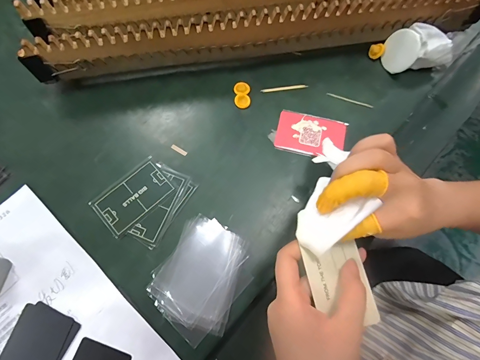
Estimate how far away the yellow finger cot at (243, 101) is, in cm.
36.6
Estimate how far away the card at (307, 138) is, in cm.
35.3
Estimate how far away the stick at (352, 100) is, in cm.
36.9
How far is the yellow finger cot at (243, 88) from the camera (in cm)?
37.1
